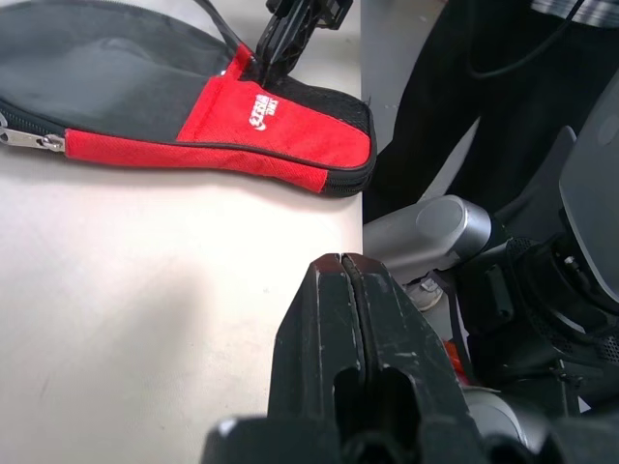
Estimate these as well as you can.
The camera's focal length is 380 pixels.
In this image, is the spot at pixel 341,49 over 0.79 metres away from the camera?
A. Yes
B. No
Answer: B
